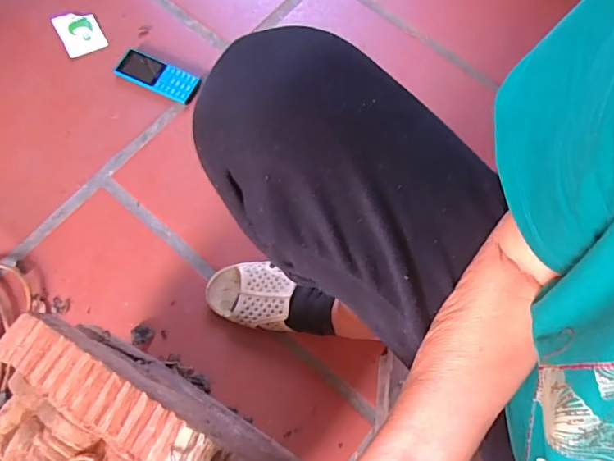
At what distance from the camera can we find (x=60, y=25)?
734mm

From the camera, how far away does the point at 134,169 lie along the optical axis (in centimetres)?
67.8

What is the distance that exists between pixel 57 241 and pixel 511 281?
0.581 m

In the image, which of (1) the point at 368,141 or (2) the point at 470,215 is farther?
(2) the point at 470,215

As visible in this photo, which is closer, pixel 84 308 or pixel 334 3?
pixel 84 308

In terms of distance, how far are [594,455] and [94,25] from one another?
32.28 inches

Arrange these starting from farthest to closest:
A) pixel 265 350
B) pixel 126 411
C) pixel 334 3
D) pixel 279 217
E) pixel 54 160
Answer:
pixel 334 3
pixel 54 160
pixel 265 350
pixel 126 411
pixel 279 217

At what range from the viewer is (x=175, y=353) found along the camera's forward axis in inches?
23.84

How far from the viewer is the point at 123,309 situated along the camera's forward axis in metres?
0.621

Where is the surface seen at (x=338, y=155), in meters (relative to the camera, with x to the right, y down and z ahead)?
(0.017, -0.039, 0.247)

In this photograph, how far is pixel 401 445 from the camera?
30.1 centimetres

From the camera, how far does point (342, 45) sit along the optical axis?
267 millimetres

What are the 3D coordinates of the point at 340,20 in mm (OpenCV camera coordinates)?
(56, -353, 792)

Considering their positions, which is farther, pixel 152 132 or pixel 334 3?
pixel 334 3

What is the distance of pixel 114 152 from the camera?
2.288ft

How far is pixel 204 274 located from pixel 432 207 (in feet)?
1.374

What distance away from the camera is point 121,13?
0.758m

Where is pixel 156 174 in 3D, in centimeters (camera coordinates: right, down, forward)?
(-21.3, -7.9, 66.7)

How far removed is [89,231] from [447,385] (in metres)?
0.531

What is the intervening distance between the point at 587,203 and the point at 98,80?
27.93 inches

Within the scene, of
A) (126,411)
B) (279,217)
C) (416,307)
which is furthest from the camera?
(126,411)

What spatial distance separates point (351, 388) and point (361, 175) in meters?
0.423

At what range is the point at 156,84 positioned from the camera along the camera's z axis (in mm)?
706
